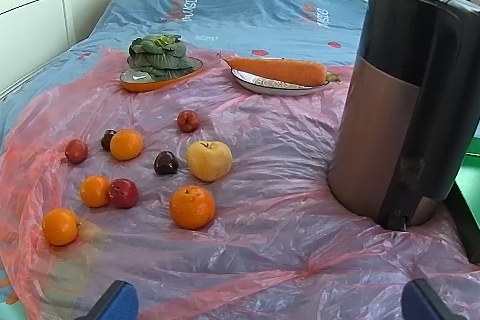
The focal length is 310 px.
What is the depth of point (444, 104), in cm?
18.1
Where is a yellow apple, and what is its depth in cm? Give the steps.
Pixel: (207, 158)
Endpoints: (186, 161), (232, 161)
Size in pixels = 232 - 186 = 46 px
Physical size ≈ 5.3 cm
Distance = focal length · physical size / size in pixels = 310 · 5.3 / 46 = 35.7 cm
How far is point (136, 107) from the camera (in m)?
0.470
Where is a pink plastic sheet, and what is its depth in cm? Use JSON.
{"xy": [286, 268], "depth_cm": 26.5}
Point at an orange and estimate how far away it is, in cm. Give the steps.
Pixel: (190, 202)
Endpoints: (169, 207), (215, 207)
Size in pixels = 215 - 169 = 46 px
Physical size ≈ 4.6 cm
Distance = focal length · physical size / size in pixels = 310 · 4.6 / 46 = 31.0 cm
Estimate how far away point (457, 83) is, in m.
0.165
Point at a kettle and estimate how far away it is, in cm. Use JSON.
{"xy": [430, 48], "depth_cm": 20.0}
